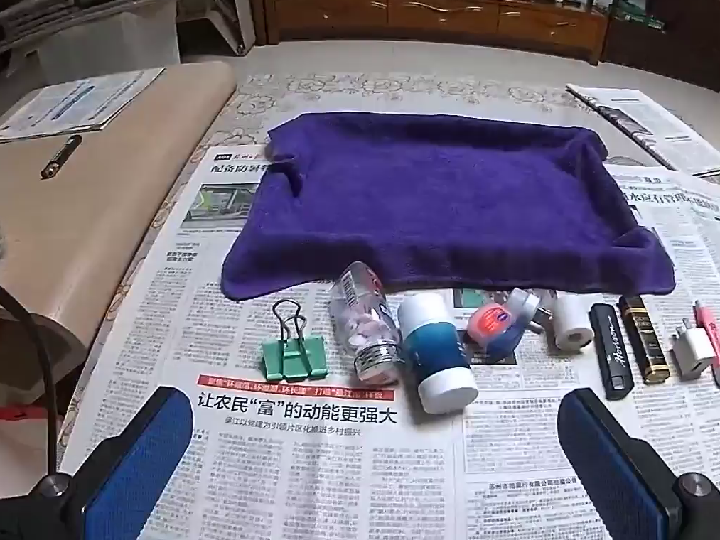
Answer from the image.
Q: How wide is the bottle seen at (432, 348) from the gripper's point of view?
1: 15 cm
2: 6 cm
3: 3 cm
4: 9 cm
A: 3
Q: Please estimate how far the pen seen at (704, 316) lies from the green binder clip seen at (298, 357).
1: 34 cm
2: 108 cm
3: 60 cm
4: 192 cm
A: 1
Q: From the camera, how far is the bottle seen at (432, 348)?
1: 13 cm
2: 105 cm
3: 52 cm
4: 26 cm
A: 4
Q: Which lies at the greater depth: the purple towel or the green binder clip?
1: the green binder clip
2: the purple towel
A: 2
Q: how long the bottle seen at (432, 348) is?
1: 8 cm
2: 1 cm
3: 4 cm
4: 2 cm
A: 1
